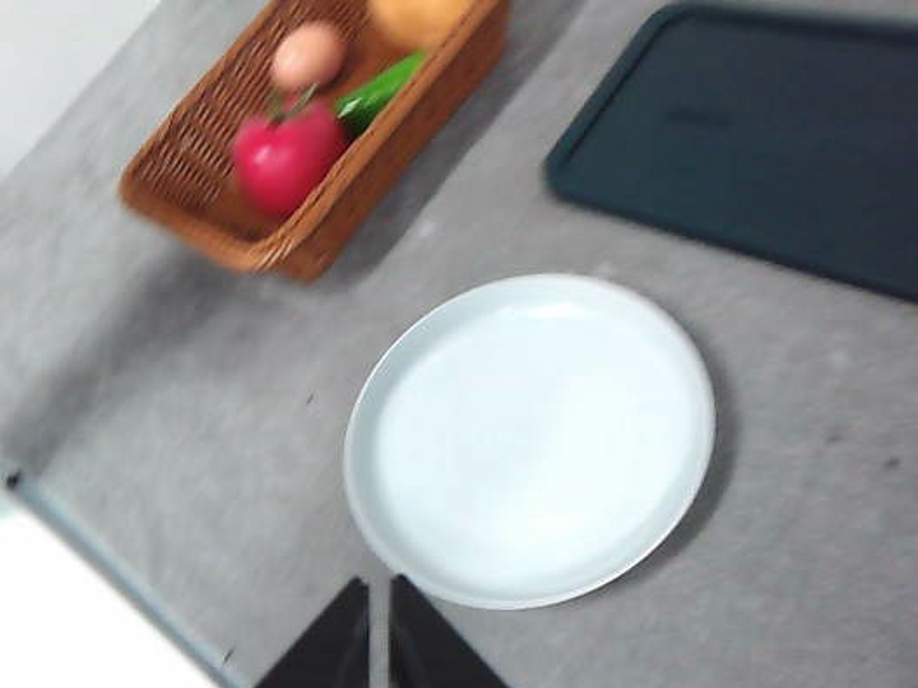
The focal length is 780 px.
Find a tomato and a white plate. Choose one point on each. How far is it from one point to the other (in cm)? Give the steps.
Tomato: pixel (286, 155), depth ≈ 48.5 cm
White plate: pixel (529, 435), depth ≈ 40.5 cm
Offset across the image ≈ 21.8 cm
Depth offset = 48.5 - 40.5 = 8.0 cm
Distance = √(offset across the image² + depth offset²) = √(21.8² + 8.0²) = 23.2 cm
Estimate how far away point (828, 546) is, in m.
0.33
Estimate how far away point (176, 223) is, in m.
0.52
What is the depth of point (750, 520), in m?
0.34
